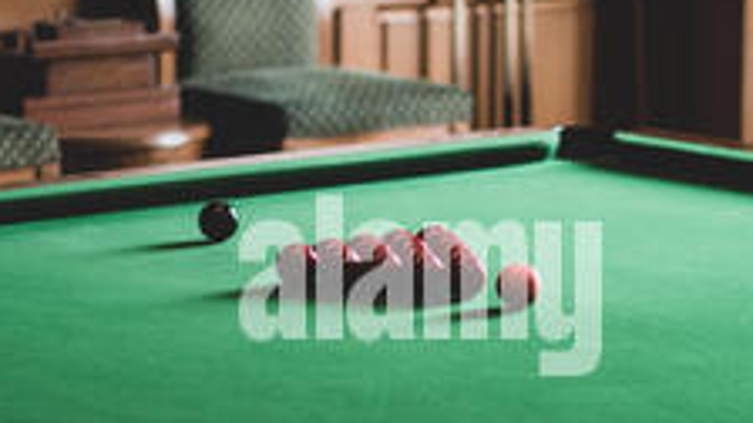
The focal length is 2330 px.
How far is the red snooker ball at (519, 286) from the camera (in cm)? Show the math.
Edges: (517, 263), (517, 309)
Actual size: about 5.5 cm
Size in the image = 309 - 263 = 46 px
Depth = focal length * actual size / size in the image = 2330 * 5.5 / 46 = 278.6 cm
